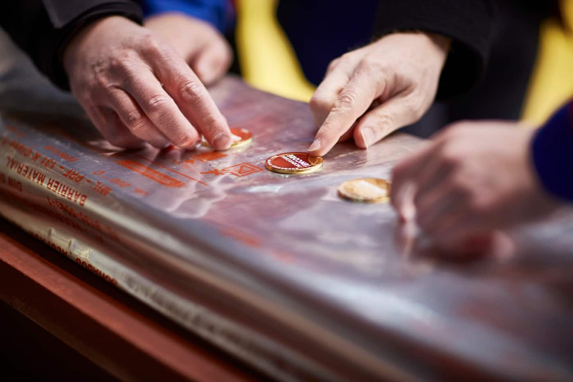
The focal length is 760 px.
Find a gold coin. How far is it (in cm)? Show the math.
Pixel: (294, 163)
Endpoints: (265, 163), (322, 163)
Apparent size = 322 - 265 = 57 px
True size ~ 4.2 cm
Distance from the camera = focal length * true size / apparent size = 760 * 4.2 / 57 = 56.0 cm
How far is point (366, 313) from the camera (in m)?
0.410
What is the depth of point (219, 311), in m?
0.452
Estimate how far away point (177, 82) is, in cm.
57.4
